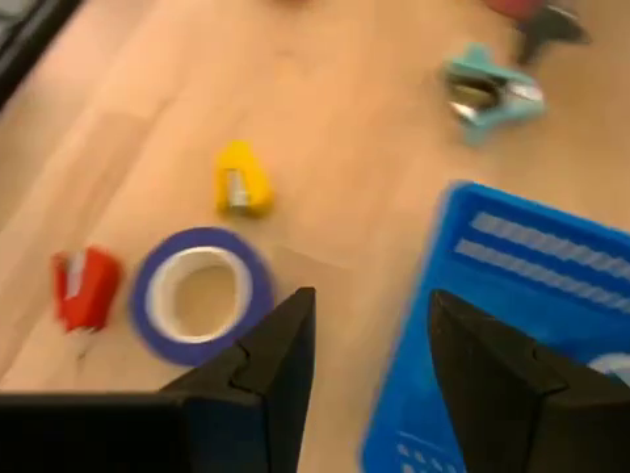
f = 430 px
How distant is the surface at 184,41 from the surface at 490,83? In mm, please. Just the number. 184
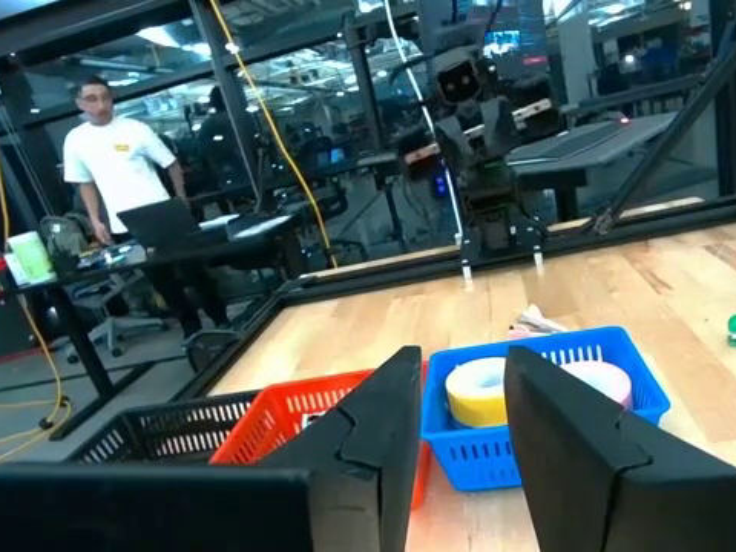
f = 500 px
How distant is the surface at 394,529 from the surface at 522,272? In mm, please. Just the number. 672
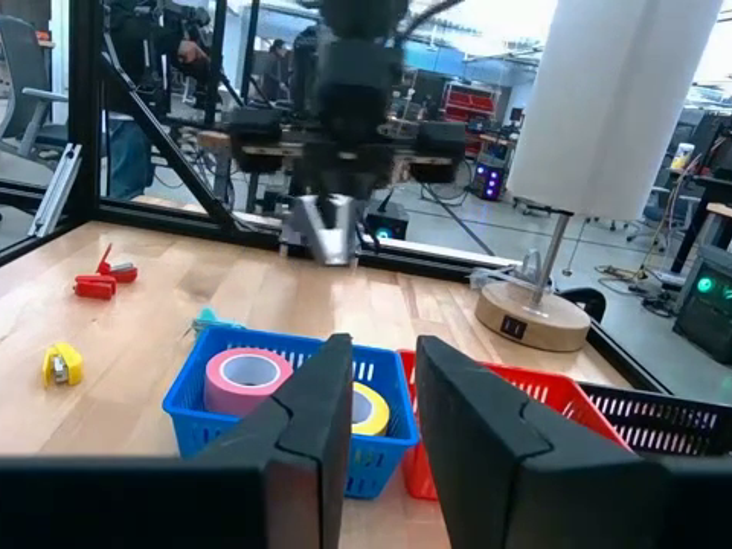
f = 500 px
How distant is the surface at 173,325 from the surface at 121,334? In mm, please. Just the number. 50
